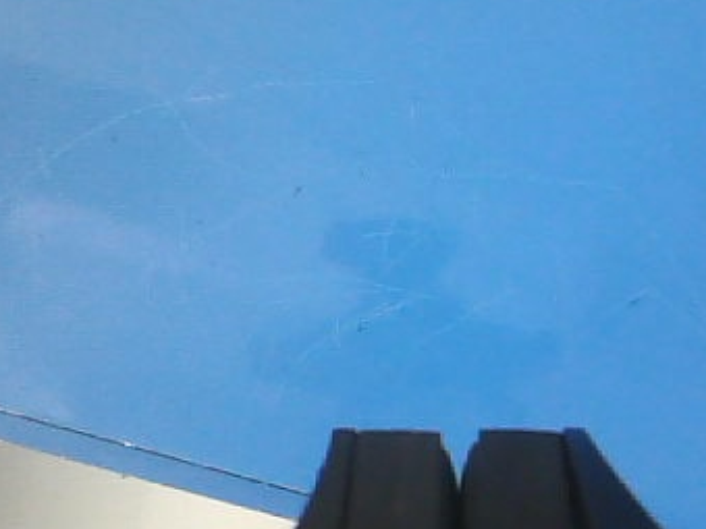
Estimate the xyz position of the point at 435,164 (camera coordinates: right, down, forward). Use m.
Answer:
(0.023, -0.028, 0.284)

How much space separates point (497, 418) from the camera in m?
0.29

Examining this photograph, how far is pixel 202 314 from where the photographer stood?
30.3cm

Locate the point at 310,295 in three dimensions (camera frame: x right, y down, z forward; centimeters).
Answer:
(-1.2, 0.9, 29.9)

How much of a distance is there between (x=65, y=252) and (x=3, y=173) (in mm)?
28

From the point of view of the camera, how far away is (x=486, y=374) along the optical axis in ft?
0.95

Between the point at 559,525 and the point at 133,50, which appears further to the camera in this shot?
the point at 133,50

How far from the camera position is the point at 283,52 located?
304mm

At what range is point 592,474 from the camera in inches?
3.85

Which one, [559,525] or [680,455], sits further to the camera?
[680,455]

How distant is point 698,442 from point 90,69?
20.4 cm

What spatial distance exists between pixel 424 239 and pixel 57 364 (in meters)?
0.11

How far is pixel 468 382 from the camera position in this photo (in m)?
0.29

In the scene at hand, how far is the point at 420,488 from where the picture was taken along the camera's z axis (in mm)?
95

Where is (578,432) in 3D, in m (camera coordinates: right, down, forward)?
(0.023, 0.018, 0.106)

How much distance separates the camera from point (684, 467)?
286 mm

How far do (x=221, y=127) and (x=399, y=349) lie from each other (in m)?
0.09

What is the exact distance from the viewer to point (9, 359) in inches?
12.11

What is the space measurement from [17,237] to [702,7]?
0.658 ft

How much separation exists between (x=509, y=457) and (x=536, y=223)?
0.19 m
